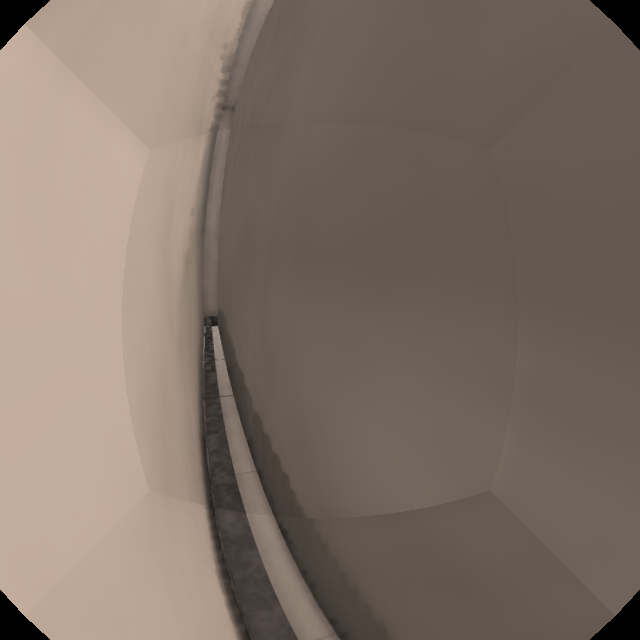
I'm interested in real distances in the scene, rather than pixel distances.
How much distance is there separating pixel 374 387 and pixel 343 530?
17.7 centimetres

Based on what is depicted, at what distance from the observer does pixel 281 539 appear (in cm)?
48.0

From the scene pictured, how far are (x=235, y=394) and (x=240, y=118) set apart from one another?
1.66 m

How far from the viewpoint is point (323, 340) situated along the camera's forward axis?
0.22 meters

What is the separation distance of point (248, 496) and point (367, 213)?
81.4 cm

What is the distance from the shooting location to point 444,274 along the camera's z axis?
0.337 ft

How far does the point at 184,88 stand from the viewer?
221mm

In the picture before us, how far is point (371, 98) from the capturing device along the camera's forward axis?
13.0 cm

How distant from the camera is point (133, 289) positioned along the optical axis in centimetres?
18.5

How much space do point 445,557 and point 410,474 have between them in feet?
0.20

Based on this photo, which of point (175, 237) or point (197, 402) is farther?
point (197, 402)

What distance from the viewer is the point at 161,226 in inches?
11.43

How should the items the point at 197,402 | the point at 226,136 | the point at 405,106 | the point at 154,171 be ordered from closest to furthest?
the point at 405,106
the point at 154,171
the point at 197,402
the point at 226,136

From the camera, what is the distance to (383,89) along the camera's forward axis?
11.7 centimetres

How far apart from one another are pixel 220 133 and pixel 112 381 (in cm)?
353.6

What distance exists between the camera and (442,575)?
82 millimetres

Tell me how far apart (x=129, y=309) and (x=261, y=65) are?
1170 millimetres

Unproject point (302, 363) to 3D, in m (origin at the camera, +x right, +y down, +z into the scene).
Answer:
(-0.019, 0.047, 0.271)

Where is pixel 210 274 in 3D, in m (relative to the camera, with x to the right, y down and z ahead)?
(-1.313, -0.546, 2.798)

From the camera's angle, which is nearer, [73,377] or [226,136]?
[73,377]

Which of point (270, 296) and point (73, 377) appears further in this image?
point (270, 296)

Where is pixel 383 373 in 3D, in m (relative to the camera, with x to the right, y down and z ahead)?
(0.038, 0.032, 0.146)

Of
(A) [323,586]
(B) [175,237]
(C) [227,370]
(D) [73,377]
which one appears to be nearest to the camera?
(D) [73,377]
